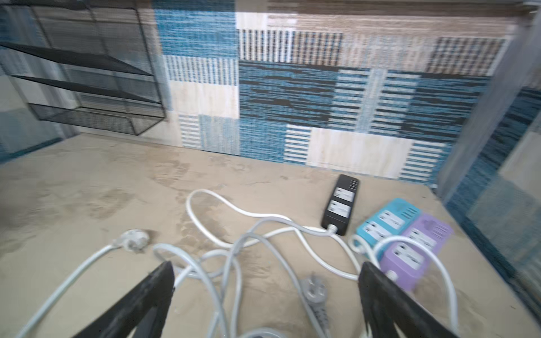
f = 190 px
The remaining forward travel before the fingers are even with the black power strip at (342, 205) is 9.8 in.
Measured along the approach axis, the fingertips are short of the white plug at (132, 238) by 6.4 in.
To grasp the white plug at (132, 238), the jaws have to slide left.
Relative to the jaws, the side-to-side position of the black power strip at (342, 205) is 5.8 in right.
